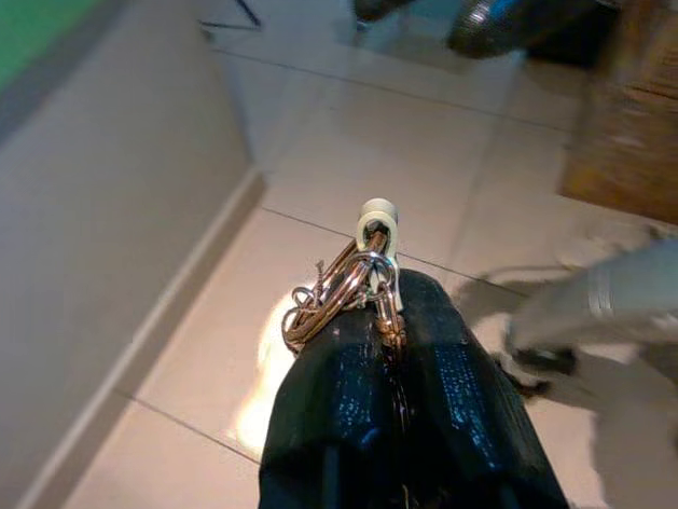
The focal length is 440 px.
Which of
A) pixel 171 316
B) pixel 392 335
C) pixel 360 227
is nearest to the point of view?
pixel 392 335

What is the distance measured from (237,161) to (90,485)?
2.367 feet

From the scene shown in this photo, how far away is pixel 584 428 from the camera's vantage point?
0.836 meters

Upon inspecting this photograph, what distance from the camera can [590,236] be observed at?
1.052m

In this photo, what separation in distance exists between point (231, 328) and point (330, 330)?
92.4 centimetres

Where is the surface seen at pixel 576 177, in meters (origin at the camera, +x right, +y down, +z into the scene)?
(0.569, -0.185, 1.044)

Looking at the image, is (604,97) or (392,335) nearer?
(392,335)

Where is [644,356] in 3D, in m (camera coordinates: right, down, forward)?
(0.627, 0.209, 0.891)

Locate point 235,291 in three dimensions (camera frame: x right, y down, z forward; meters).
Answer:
(-0.234, 0.085, 1.000)

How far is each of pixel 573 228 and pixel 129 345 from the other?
103.7 centimetres

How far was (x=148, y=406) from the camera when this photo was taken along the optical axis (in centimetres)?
89.0

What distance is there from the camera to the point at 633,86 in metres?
0.829

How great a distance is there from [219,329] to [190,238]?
206mm

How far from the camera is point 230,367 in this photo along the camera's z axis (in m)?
0.917

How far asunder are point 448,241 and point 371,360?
102.5 centimetres

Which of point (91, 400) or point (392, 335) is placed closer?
point (392, 335)

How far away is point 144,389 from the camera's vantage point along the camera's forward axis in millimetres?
905

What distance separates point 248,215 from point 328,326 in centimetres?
105.0

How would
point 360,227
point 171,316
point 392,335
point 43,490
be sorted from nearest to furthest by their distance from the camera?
point 392,335 → point 360,227 → point 43,490 → point 171,316

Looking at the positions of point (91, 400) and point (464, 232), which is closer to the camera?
point (91, 400)

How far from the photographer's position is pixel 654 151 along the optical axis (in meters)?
0.894

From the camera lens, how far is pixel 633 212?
1.060m

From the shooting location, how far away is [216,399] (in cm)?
88.8
